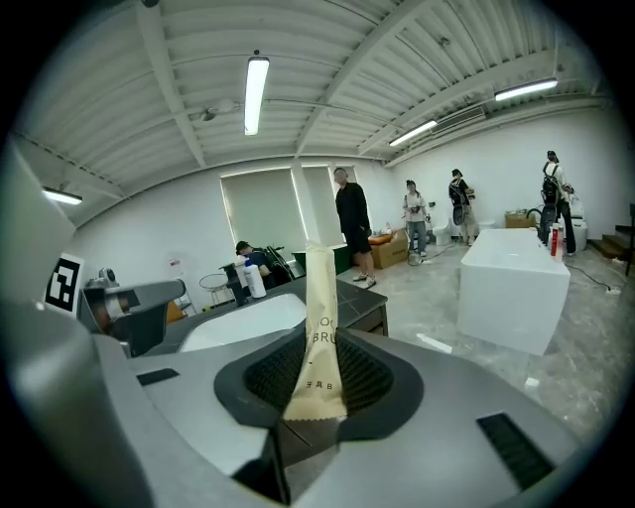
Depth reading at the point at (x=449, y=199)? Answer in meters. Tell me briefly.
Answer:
It's about 3.03 metres away.
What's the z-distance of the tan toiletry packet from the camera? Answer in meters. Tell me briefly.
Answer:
Looks like 0.10 metres.
